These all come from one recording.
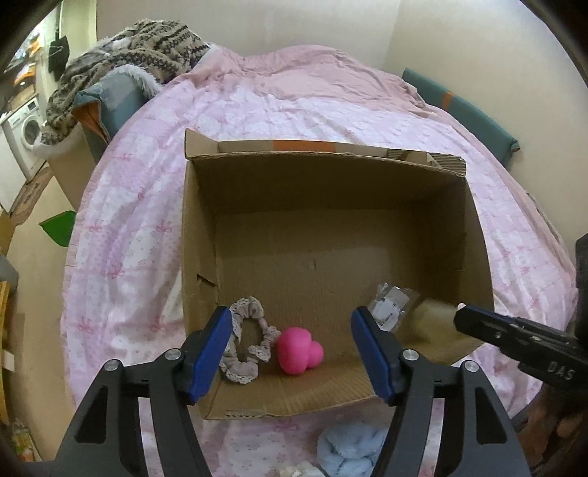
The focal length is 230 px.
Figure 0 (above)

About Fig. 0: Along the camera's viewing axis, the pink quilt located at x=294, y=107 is 25.0 inches out.
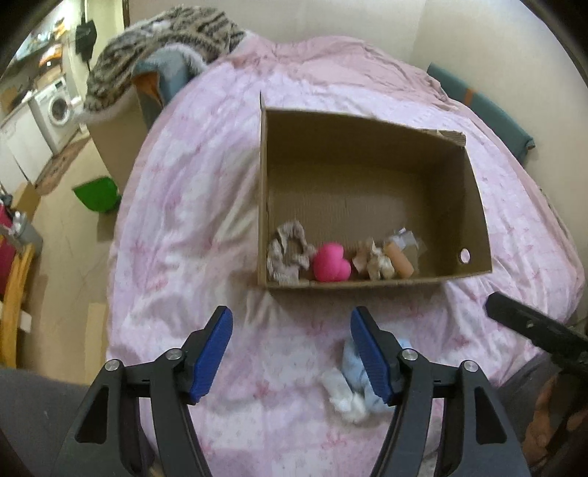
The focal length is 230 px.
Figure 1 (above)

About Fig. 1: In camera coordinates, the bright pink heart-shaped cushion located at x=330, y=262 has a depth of 9.6 inches.
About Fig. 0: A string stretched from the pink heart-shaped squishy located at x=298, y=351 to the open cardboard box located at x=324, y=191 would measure 6.0 inches.
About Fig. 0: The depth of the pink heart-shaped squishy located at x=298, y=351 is 7.1 inches.
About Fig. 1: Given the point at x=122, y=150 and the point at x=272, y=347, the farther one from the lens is the point at x=122, y=150.
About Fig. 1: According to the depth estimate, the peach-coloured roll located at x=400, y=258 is 10.0 inches from the camera.
